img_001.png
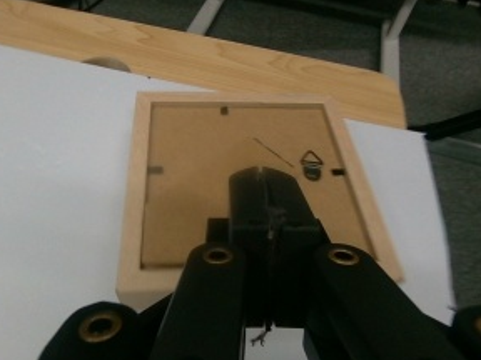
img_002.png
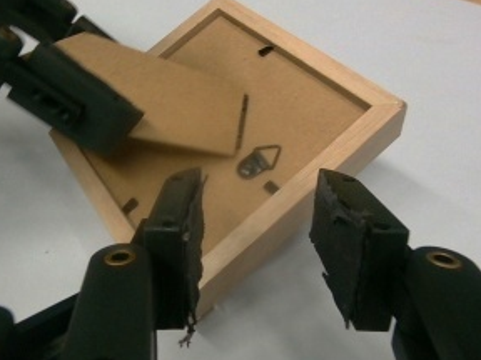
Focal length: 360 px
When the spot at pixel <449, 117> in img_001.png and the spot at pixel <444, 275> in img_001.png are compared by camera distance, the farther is the spot at pixel <449, 117> in img_001.png.
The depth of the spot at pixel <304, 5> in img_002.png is 12 inches.
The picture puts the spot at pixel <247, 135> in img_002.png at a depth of 6 inches.
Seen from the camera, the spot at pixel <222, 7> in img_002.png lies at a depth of 7 inches.
